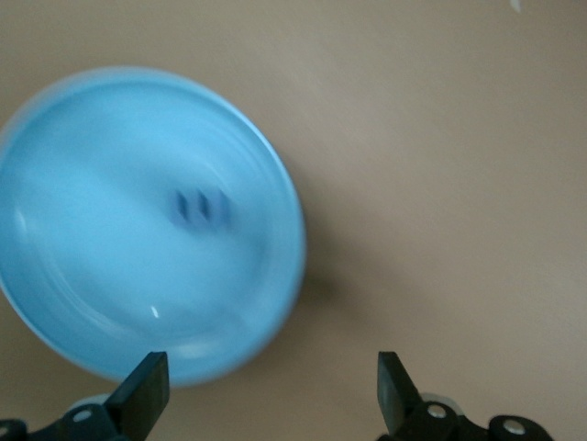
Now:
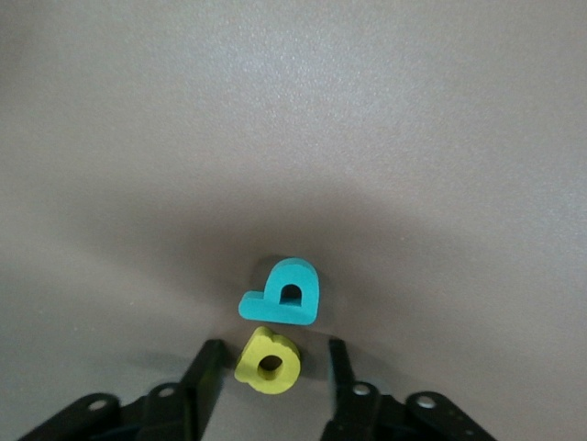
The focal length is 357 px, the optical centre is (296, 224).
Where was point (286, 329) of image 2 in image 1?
out of view
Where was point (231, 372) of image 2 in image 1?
out of view
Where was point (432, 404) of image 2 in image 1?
on the gripper
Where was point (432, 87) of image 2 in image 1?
[483, 396]
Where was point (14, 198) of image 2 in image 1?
[261, 408]
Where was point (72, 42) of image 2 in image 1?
[314, 347]
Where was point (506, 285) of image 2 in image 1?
out of view
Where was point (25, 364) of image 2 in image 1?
out of view
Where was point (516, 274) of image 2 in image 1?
out of view
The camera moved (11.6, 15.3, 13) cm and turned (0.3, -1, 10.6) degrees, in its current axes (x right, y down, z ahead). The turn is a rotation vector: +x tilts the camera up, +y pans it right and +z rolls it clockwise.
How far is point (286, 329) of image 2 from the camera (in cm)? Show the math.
Match in image 1: out of view, so can't triangulate
Depth ≈ 15.1 cm
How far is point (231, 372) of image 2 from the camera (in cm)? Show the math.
Match in image 1: out of view, so can't triangulate
Depth ≈ 15.4 cm
